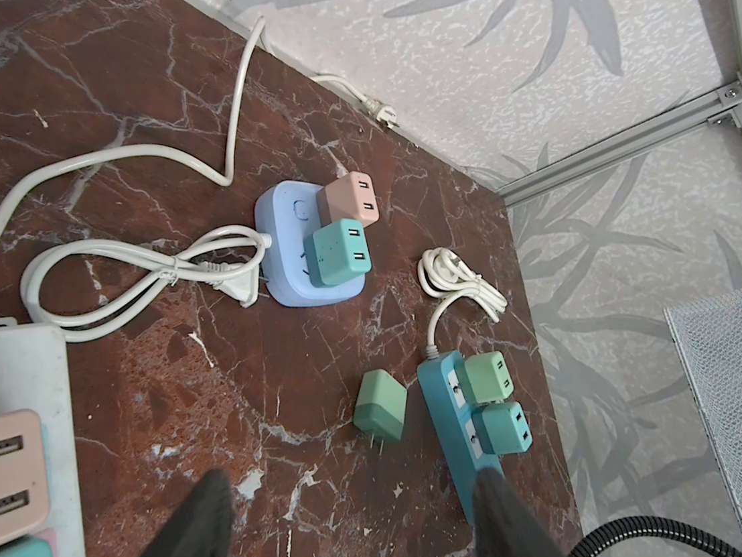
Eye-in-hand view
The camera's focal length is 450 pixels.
For my lab report, what is the width of the green plug located at (379,403) in m? Number only.
0.045
Along the viewing direction, how far away is the green plug located at (379,403) in m? Number only.
0.384
